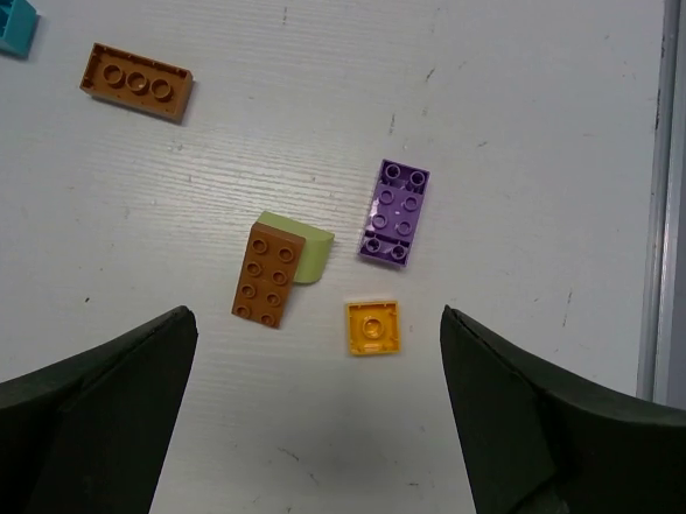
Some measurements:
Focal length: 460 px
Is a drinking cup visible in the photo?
No, there is none.
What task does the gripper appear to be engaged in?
It appears to be approaching toy bricks scattered on a surface, possibly to pick one up.
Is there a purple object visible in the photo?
Yes, a purple object is visible.
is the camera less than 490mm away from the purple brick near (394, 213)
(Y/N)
Y
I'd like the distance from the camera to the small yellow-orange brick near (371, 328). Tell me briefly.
About 291mm from the camera.
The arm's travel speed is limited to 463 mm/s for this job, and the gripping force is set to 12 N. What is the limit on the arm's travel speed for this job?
463 mm/s
